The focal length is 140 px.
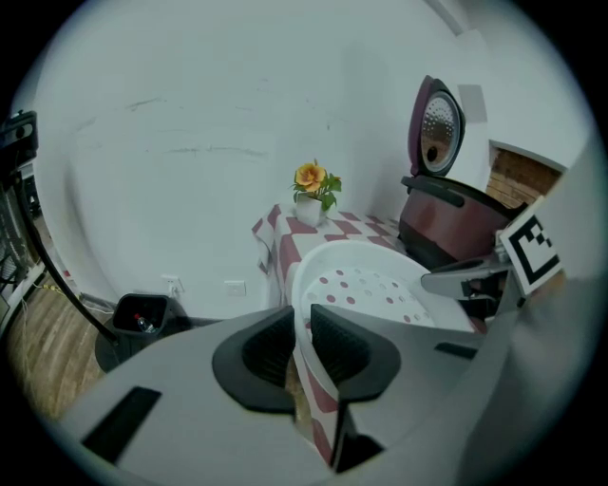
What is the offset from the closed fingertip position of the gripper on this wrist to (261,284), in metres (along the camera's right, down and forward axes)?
(-0.178, 0.139, 0.471)

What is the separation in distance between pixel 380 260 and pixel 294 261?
127 millimetres

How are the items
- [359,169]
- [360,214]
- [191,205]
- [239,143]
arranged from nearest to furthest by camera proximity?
[239,143] < [191,205] < [359,169] < [360,214]

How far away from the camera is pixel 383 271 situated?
19.2 centimetres

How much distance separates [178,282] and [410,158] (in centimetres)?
89.6

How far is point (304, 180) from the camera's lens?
272mm

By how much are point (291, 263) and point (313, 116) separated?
0.398 meters

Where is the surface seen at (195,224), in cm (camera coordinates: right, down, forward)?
(-33.6, -4.7, 39.1)

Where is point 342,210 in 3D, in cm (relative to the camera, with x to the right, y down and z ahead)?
(14.6, -10.5, 49.9)

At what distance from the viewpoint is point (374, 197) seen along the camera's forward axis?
506 millimetres

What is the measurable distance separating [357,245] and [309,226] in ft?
0.563

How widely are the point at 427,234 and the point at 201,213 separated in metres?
0.578

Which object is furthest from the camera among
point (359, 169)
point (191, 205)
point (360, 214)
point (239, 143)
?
point (360, 214)

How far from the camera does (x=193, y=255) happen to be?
17.20 inches

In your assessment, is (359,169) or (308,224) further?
(359,169)

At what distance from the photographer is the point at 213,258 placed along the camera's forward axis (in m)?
0.464

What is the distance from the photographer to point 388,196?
52.1cm

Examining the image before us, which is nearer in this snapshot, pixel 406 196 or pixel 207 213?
pixel 207 213

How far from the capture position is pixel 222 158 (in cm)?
32.8

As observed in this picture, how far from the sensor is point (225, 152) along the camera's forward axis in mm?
321

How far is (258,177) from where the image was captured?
380 mm

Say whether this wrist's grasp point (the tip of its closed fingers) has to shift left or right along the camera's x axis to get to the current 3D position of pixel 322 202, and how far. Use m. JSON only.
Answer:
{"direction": "right", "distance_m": 0.033}

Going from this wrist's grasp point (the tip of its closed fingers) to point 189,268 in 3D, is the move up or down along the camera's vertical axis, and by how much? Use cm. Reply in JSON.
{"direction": "down", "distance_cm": 5.6}

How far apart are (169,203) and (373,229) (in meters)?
0.634

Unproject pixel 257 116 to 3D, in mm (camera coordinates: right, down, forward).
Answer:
(-113, -320, 295)

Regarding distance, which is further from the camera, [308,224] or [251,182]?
[251,182]

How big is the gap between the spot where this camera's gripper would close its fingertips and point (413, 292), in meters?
0.166
